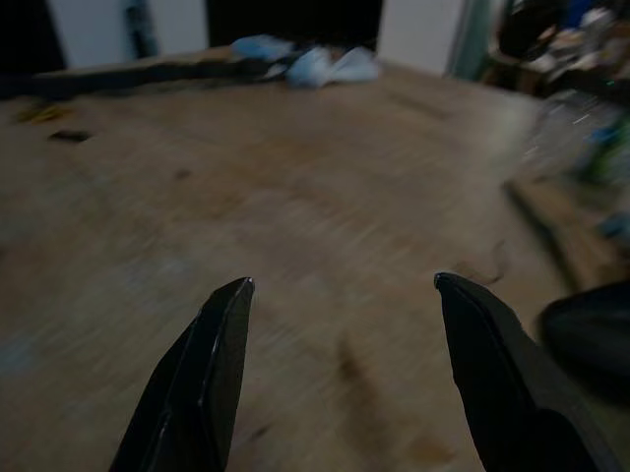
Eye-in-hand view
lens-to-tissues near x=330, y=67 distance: 496 mm.
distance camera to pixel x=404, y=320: 178 mm.
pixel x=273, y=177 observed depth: 277 mm.
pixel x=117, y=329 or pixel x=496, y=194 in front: Pixel x=117, y=329.
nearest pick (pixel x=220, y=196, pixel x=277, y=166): Pixel x=220, y=196.
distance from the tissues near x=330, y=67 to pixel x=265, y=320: 404 mm.
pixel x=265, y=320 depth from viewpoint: 173 mm.
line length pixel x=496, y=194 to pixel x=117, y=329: 252 mm.
